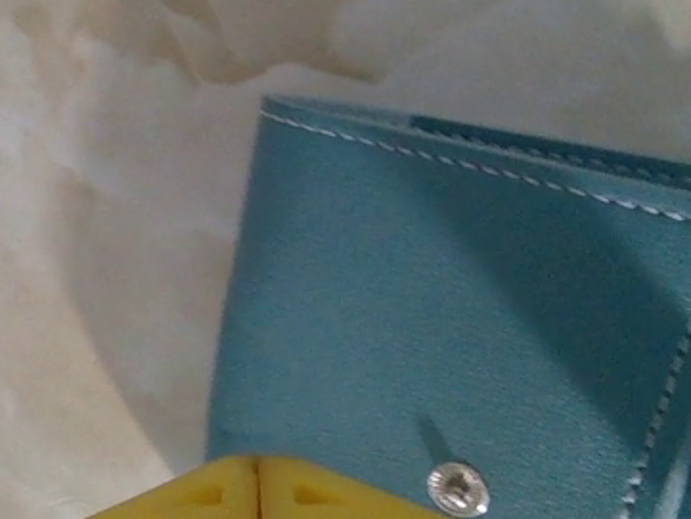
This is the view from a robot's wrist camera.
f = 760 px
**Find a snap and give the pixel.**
[458, 491]

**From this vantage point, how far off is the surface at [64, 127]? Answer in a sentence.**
From the lens, the surface at [64, 127] is about 0.150m away.

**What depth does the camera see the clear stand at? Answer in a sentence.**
No clear stand in view, so I can't say.

